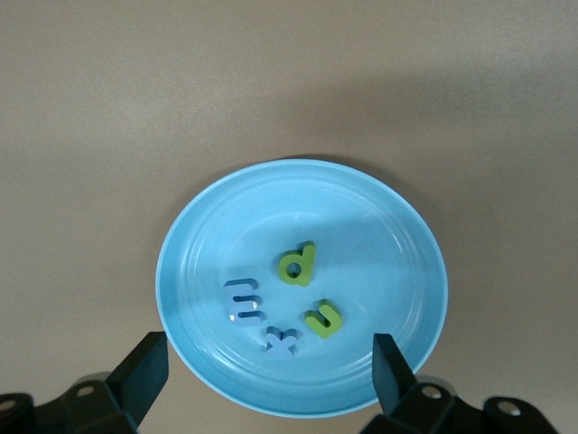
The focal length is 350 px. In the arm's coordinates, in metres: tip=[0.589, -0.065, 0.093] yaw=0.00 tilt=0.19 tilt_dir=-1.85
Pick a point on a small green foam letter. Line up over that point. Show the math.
Small green foam letter: at (295, 264)
Spot straight below the gripper: (283, 275)
Gap right in the image: about 0.009 m
Gap up in the image: about 0.006 m
Image right, in the arm's axes = (cos(yaw), sin(yaw)) = (cos(0.00), sin(0.00)) = (1.000, 0.000)
Image up, in the arm's axes = (-sin(yaw), cos(yaw)) = (0.000, 1.000)
Move = gap right * image right + gap up * image up = 0.009 * (1.000, 0.000) + 0.006 * (0.000, 1.000) = (0.009, 0.006) m
Target = tip + move = (0.589, -0.065) + (0.009, 0.006) = (0.598, -0.059) m
Distance to move = sqrt(0.009^2 + 0.006^2) = 0.011 m
Lined up before moving (within 0.02 m)? 0.011 < 0.02, so yes
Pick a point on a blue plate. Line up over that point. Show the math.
Blue plate: at (377, 267)
Spot straight below the gripper: (283, 275)
Gap right in the image: about 0.068 m
Gap up in the image: about 0.003 m
Image right, in the arm's axes = (cos(yaw), sin(yaw)) = (cos(0.00), sin(0.00)) = (1.000, 0.000)
Image up, in the arm's axes = (-sin(yaw), cos(yaw)) = (0.000, 1.000)
Move = gap right * image right + gap up * image up = 0.068 * (1.000, 0.000) + 0.003 * (0.000, 1.000) = (0.068, 0.003) m
Target = tip + move = (0.589, -0.065) + (0.068, 0.003) = (0.657, -0.062) m
Distance to move = sqrt(0.068^2 + 0.003^2) = 0.068 m
Lined up before moving (within 0.02 m)? 0.068 >= 0.02, so no
